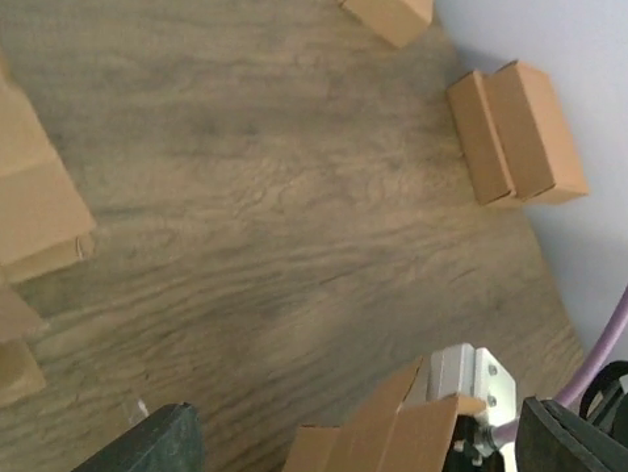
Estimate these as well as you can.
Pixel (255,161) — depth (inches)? Around 19.2 inches.
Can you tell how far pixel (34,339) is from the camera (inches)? Around 13.2 inches.
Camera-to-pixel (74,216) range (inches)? Around 13.3 inches.
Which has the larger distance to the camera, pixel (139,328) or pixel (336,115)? Pixel (336,115).
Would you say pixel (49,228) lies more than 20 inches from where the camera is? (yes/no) No.
